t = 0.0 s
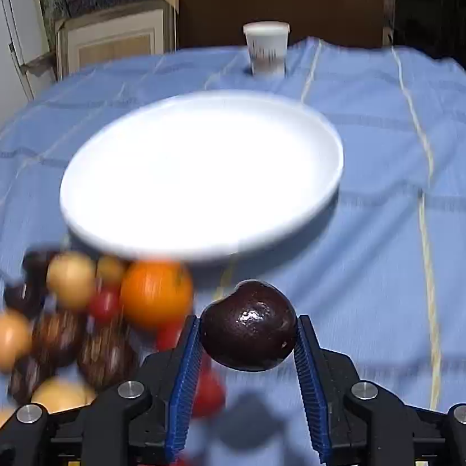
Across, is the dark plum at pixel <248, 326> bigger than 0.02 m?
yes
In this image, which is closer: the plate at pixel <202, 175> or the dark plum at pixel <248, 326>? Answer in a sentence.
Looking at the plate at pixel <202, 175> and the dark plum at pixel <248, 326>, the camera sits closer to the dark plum.
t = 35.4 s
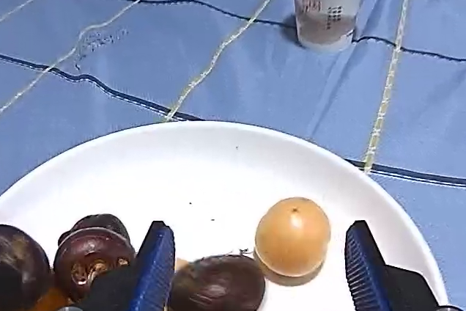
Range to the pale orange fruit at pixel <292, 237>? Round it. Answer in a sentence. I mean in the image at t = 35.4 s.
The distance between the lens and the pale orange fruit at pixel <292, 237> is 0.21 m.
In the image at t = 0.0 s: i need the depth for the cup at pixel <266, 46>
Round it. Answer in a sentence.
The cup at pixel <266, 46> appears at a camera distance of 0.47 m.
